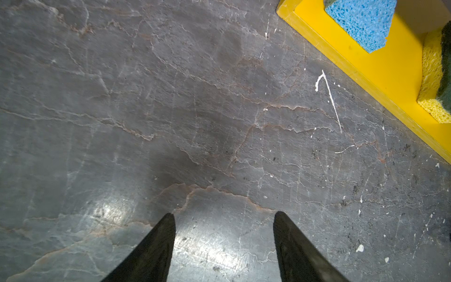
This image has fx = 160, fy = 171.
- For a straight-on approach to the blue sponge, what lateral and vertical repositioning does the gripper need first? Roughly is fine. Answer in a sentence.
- Move 15 cm right and 12 cm up to align with the blue sponge.
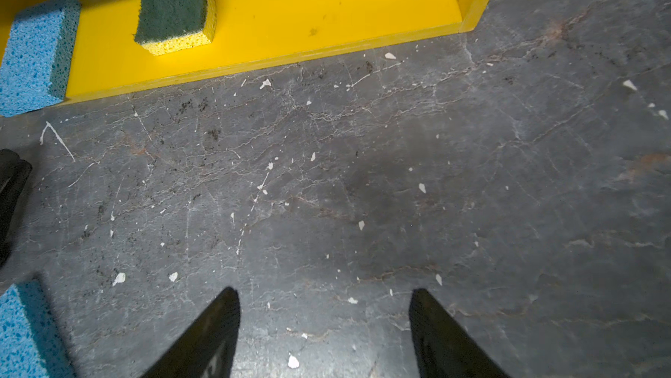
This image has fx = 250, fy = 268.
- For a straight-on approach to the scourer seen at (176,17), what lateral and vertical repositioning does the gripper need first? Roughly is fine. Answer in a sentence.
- Move 13 cm left and 9 cm up to align with the scourer seen at (176,17).
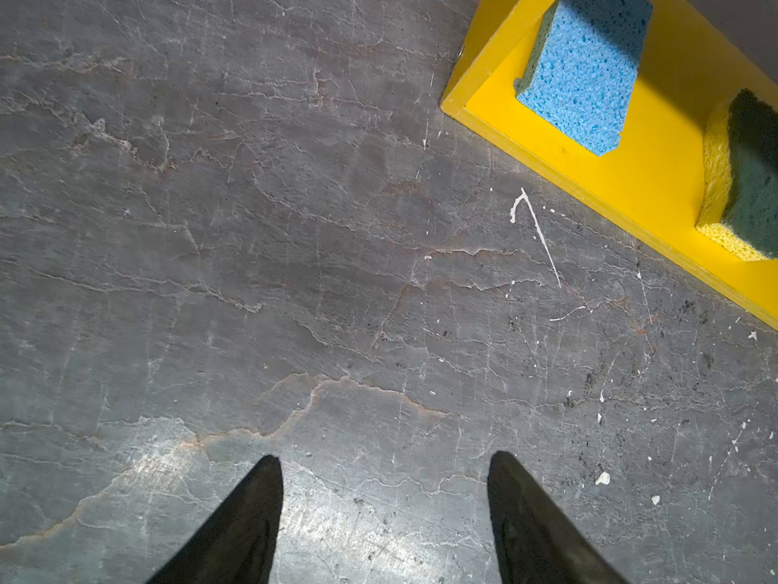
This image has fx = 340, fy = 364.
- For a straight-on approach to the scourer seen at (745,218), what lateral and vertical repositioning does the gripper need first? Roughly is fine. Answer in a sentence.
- Move 27 cm right and 2 cm up to align with the scourer seen at (745,218).
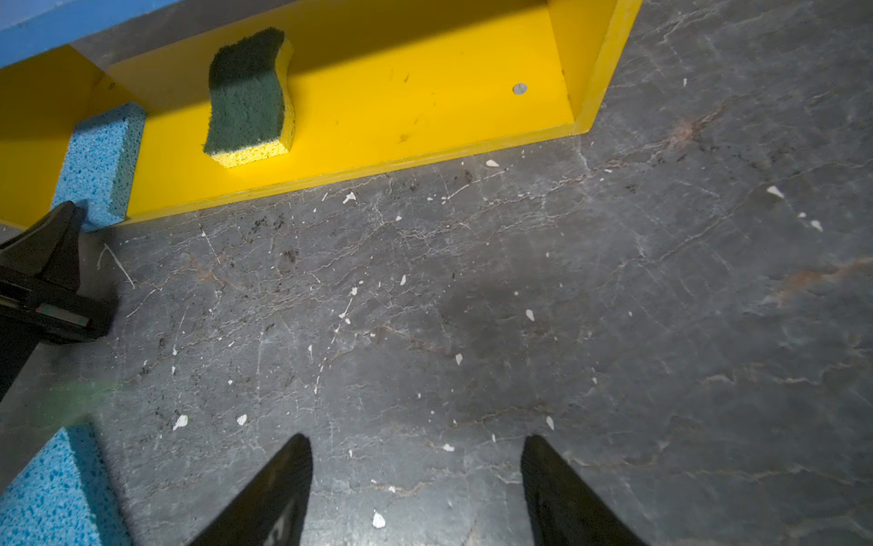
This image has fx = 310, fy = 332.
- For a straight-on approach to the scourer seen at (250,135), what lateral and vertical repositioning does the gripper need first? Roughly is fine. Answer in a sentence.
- Move 13 cm left and 7 cm up to align with the scourer seen at (250,135).
